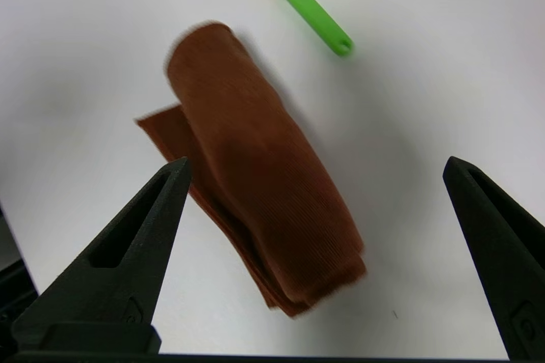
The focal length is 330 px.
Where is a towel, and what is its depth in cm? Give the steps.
Position in the image: (263, 190)
Edges: (170, 57), (336, 289)
Size in the image = sqrt((336 - 170)^2 + (289 - 57)^2) = 285 px
True size: about 16.1 cm
Depth = focal length * true size / size in the image = 330 * 16.1 / 285 = 18.6 cm
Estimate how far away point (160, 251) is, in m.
0.09
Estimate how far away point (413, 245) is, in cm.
21.4
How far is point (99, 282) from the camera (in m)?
0.07
